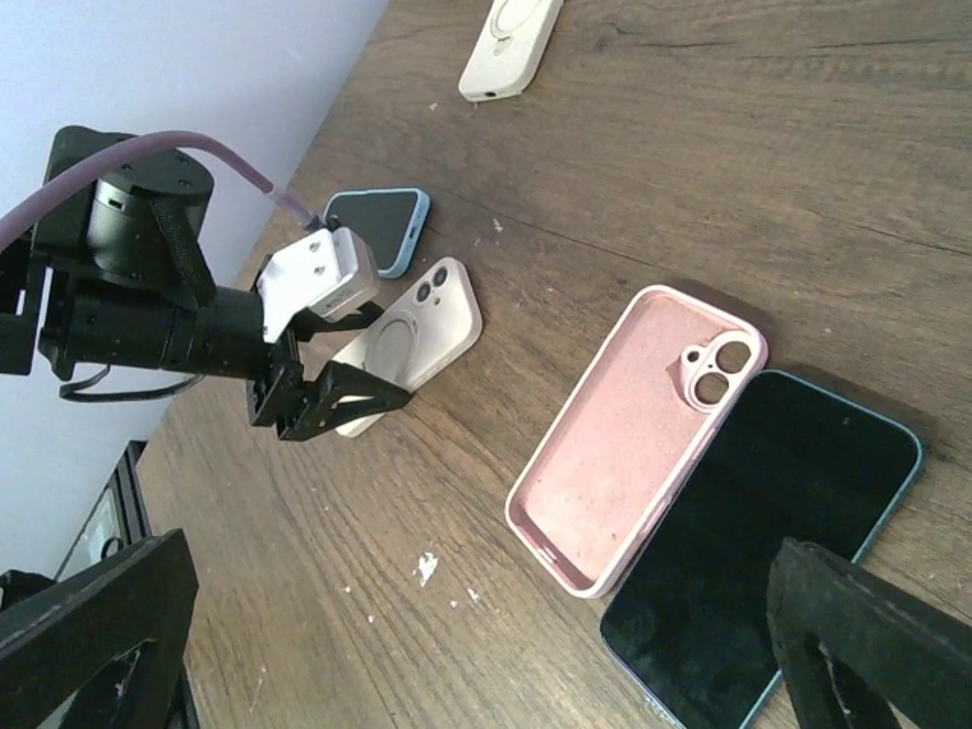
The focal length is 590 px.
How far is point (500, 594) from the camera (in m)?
0.324
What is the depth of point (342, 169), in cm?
61.7
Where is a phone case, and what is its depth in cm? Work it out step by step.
Location: (640, 418)
Opposite edges: (542, 563), (714, 307)
Apparent size = √((714 − 542)² + (563 − 307)²) = 308 px
True size ≈ 15.3 cm
Depth = focal length × true size ÷ apparent size = 590 × 15.3 ÷ 308 = 29.3 cm
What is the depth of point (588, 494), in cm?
30.3
